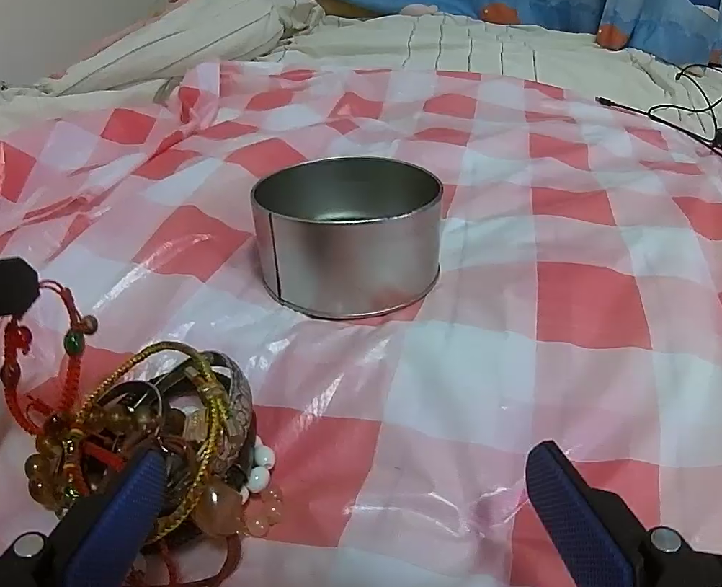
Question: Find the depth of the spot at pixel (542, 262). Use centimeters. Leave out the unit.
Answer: 22.6

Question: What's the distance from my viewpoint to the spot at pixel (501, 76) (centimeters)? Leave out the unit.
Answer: 51.0

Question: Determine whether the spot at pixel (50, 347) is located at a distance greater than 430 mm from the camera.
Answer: no

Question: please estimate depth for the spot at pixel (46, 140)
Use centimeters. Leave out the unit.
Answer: 37.0

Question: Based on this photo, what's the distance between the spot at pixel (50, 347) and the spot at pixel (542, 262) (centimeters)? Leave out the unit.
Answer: 26.6

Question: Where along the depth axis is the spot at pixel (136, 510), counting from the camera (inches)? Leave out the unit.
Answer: 3.3

